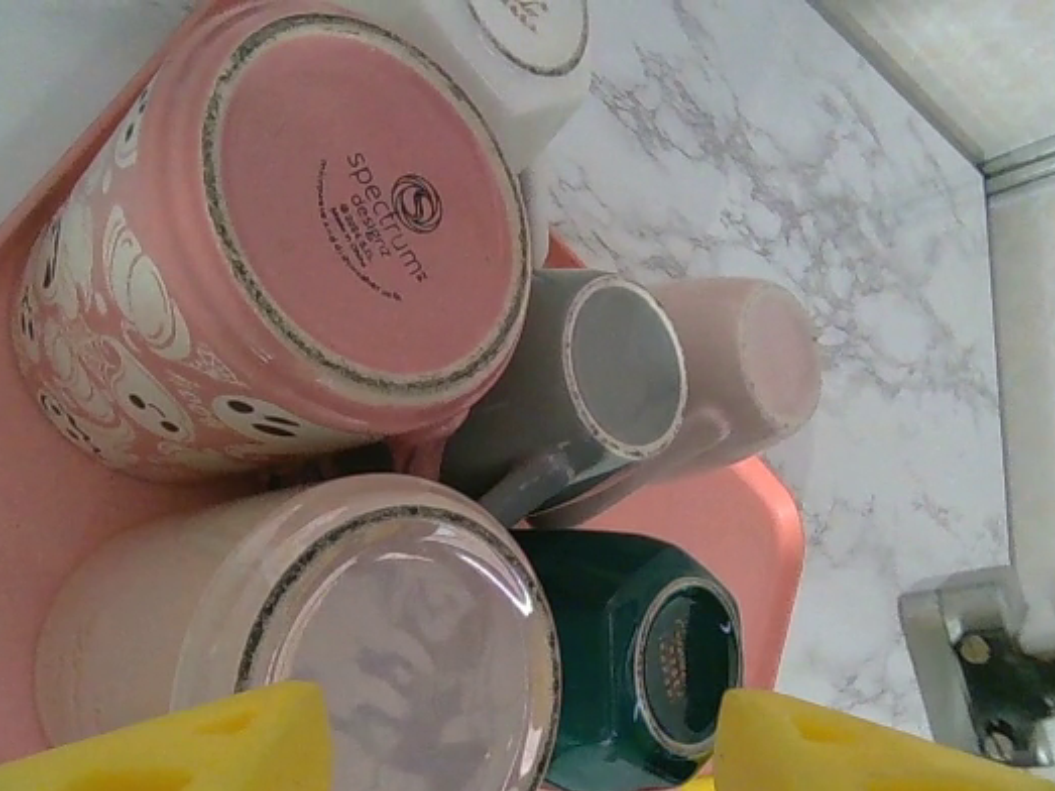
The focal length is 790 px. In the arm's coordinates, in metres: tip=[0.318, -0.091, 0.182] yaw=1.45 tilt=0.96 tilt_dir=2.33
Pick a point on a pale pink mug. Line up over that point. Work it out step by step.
Pale pink mug: pixel (753, 364)
Spot straight below the gripper: (120, 659)
Error right in the image ~ 0.158 m
Error up in the image ~ 0.096 m
Image right, in the arm's axes = (cos(yaw), sin(yaw)) = (cos(1.45), sin(1.45)) = (0.121, 0.993)
Image up, in the arm's axes = (-sin(yaw), cos(yaw)) = (-0.993, 0.121)
Move = error right * image right + error up * image up = 0.158 * (0.121, 0.993) + 0.096 * (-0.993, 0.121) = (-0.076, 0.169) m
New position = tip + move = (0.318, -0.091) + (-0.076, 0.169) = (0.242, 0.078) m
Length of the move = sqrt((-0.076)**2 + 0.169**2) = 0.185 m
Lined up to begin with (within 0.02 m)? 0.185 >= 0.02, so no
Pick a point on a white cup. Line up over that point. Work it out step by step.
White cup: pixel (521, 31)
Spot straight below the gripper: (120, 659)
Error right in the image ~ 0.046 m
Error up in the image ~ 0.153 m
Image right, in the arm's axes = (cos(yaw), sin(yaw)) = (cos(1.45), sin(1.45)) = (0.121, 0.993)
Image up, in the arm's axes = (-sin(yaw), cos(yaw)) = (-0.993, 0.121)
Move = error right * image right + error up * image up = 0.046 * (0.121, 0.993) + 0.153 * (-0.993, 0.121) = (-0.146, 0.064) m
New position = tip + move = (0.318, -0.091) + (-0.146, 0.064) = (0.172, -0.027) m
Length of the move = sqrt((-0.146)**2 + 0.064**2) = 0.159 m
Lined up to begin with (within 0.02 m)? 0.159 >= 0.02, so no
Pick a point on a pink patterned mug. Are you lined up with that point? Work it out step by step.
Pink patterned mug: pixel (309, 220)
Spot straight below the gripper: (120, 659)
Error right in the image ~ -0.006 m (measured in the arm's xy plane; from this camera angle, the point appears right of the landing spot)
Error up in the image ~ 0.084 m
Image right, in the arm's axes = (cos(yaw), sin(yaw)) = (cos(1.45), sin(1.45)) = (0.121, 0.993)
Image up, in the arm's axes = (-sin(yaw), cos(yaw)) = (-0.993, 0.121)
Move = error right * image right + error up * image up = -0.006 * (0.121, 0.993) + 0.084 * (-0.993, 0.121) = (-0.084, 0.004) m
New position = tip + move = (0.318, -0.091) + (-0.084, 0.004) = (0.234, -0.087) m
Length of the move = sqrt((-0.084)**2 + 0.004**2) = 0.084 m
Lined up (within 0.02 m)? 0.084 >= 0.02, so no
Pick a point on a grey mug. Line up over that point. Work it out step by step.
Grey mug: pixel (602, 376)
Spot straight below the gripper: (120, 659)
Error right in the image ~ 0.086 m
Error up in the image ~ 0.077 m
Image right, in the arm's axes = (cos(yaw), sin(yaw)) = (cos(1.45), sin(1.45)) = (0.121, 0.993)
Image up, in the arm's axes = (-sin(yaw), cos(yaw)) = (-0.993, 0.121)
Move = error right * image right + error up * image up = 0.086 * (0.121, 0.993) + 0.077 * (-0.993, 0.121) = (-0.066, 0.095) m
New position = tip + move = (0.318, -0.091) + (-0.066, 0.095) = (0.252, 0.004) m
Length of the move = sqrt((-0.066)**2 + 0.095**2) = 0.116 m
Lined up to begin with (within 0.02 m)? 0.116 >= 0.02, so no
